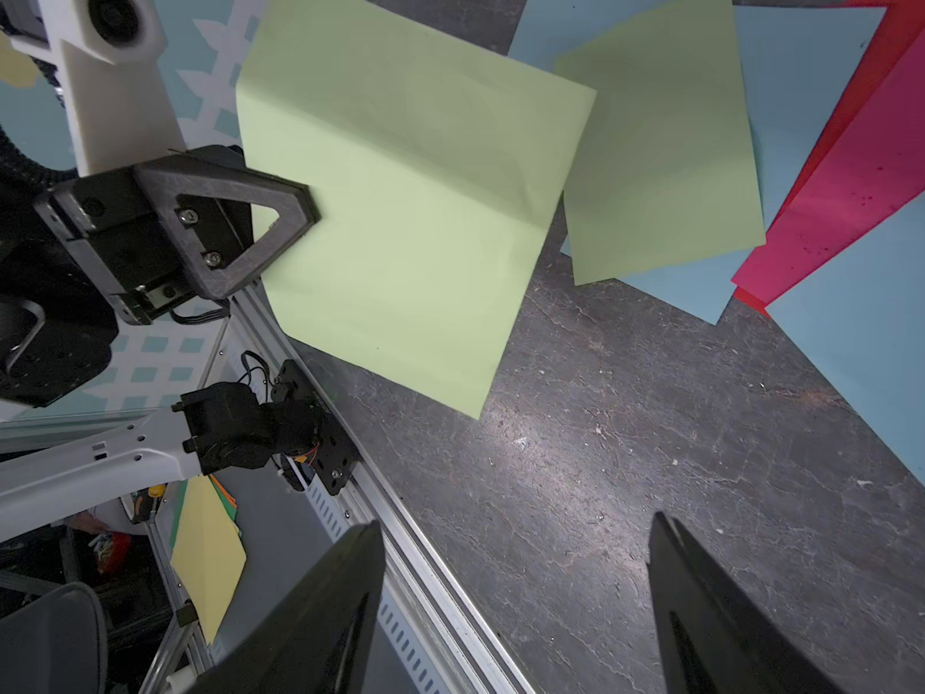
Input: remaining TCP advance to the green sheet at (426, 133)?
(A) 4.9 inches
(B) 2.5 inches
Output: A
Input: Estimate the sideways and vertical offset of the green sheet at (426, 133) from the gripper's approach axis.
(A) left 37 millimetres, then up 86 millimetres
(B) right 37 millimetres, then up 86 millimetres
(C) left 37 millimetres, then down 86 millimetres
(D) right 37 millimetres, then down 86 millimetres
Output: A
